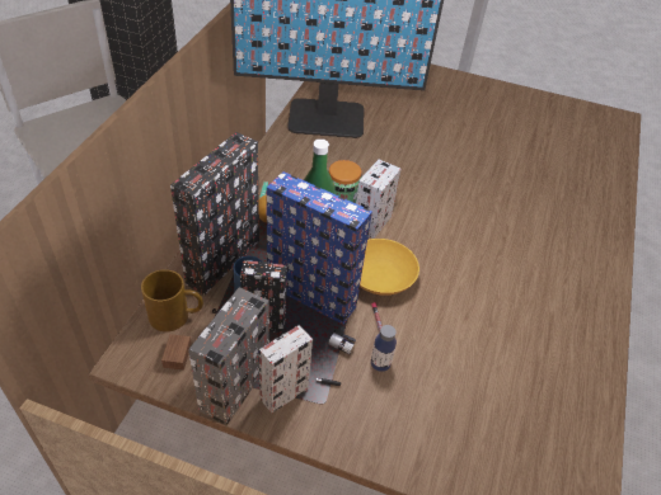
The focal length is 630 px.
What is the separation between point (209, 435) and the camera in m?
2.051

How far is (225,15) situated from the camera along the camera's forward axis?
1959 mm

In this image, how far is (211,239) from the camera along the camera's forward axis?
1.310 m

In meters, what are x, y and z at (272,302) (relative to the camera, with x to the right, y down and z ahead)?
(-0.117, 0.112, 1.261)

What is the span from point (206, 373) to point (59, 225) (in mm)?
616

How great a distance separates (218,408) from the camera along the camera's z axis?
113.9cm

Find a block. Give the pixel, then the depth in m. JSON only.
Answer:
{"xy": [176, 352], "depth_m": 1.249}

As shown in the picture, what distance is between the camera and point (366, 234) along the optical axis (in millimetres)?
1222

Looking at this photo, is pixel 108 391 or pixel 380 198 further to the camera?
pixel 108 391

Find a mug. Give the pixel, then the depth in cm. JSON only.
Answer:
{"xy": [170, 309], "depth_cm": 126.6}

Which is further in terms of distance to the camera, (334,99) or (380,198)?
(334,99)

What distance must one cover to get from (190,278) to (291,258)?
242mm

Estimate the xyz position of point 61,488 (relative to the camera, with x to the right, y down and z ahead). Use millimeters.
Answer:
(-807, 722, 1834)

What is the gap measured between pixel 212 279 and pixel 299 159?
507mm

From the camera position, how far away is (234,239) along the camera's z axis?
55.16 inches

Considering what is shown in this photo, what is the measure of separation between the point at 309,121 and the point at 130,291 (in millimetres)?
732

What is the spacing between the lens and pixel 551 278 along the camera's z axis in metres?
1.503

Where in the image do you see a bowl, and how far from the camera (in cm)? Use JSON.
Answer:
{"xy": [388, 267], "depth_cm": 148.3}

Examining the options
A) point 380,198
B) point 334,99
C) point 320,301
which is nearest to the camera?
point 320,301

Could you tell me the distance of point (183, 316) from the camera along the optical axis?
1314mm

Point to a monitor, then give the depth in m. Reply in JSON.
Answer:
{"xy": [333, 29], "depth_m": 1.687}
